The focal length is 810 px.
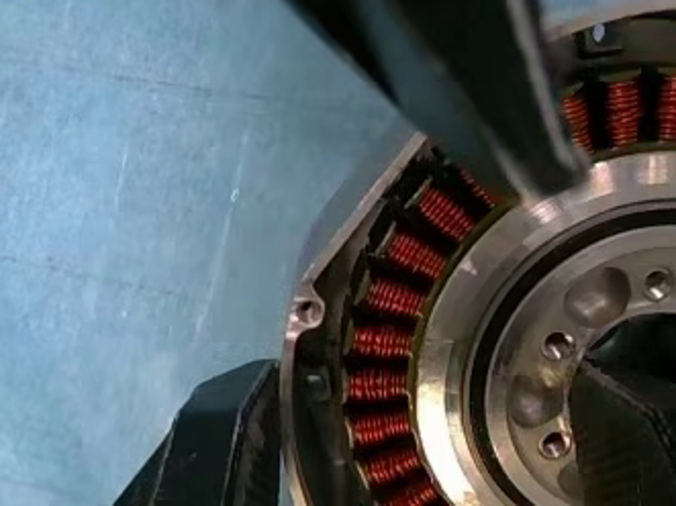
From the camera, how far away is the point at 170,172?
0.465 feet

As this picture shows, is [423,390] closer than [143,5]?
Yes

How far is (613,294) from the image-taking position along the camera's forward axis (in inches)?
3.89

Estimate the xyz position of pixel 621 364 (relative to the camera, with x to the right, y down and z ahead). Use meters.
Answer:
(0.036, 0.014, 0.101)

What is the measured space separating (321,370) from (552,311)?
0.098 ft

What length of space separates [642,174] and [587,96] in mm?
12

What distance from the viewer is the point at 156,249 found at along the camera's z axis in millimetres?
141

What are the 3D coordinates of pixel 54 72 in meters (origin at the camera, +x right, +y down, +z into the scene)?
(-0.050, -0.032, 0.146)

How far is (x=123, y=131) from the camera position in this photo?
143 millimetres

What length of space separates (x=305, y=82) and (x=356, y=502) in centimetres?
7.1

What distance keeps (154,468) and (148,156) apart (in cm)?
8.1

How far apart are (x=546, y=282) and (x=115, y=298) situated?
78mm

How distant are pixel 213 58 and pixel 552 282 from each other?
0.074m

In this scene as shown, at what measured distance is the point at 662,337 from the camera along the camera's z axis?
0.101 metres

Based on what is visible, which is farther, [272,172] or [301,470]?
[272,172]

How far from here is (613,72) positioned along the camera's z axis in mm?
97

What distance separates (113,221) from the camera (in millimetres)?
143

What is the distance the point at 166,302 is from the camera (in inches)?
5.52

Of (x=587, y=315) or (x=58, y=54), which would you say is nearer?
(x=587, y=315)

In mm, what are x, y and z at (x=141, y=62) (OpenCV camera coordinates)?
(-34, -33, 143)

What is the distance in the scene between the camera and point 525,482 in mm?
102
